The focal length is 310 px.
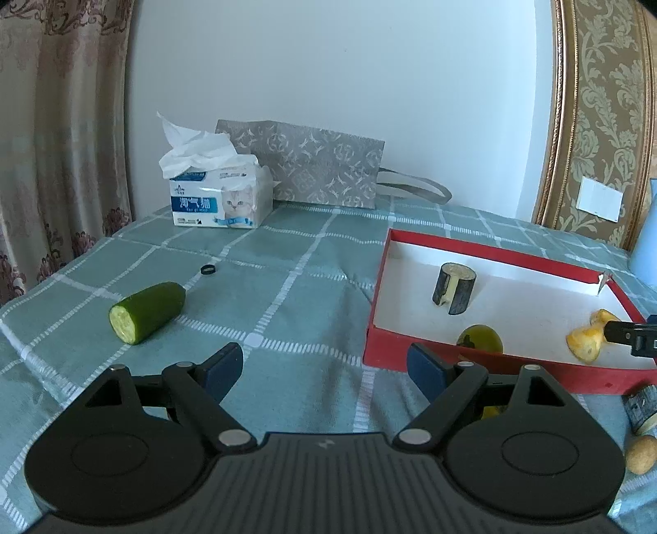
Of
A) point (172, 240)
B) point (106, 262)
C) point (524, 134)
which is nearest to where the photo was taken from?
point (106, 262)

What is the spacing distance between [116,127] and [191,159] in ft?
2.375

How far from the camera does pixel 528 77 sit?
1.820 ft

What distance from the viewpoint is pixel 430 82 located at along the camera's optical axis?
630mm

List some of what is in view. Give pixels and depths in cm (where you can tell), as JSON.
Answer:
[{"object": "small black ring", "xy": [208, 269]}, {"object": "tabletop", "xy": [288, 263], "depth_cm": 32.9}]

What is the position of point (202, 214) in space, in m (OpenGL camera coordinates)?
(-0.172, 0.083, -0.397)

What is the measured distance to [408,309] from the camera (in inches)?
10.45

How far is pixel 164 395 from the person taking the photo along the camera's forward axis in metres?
0.086

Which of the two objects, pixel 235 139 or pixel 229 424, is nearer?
pixel 229 424

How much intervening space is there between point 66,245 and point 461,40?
4.113ft

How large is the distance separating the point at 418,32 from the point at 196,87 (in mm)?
639

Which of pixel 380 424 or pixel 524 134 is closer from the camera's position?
pixel 380 424

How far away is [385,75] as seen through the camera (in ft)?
2.116

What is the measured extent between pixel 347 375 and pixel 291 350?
45mm

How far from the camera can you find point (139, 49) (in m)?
0.679

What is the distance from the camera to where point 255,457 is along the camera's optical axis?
0.054m

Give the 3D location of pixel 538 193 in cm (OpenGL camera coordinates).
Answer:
(52.6, 20.0, -61.0)

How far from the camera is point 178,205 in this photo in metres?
0.394
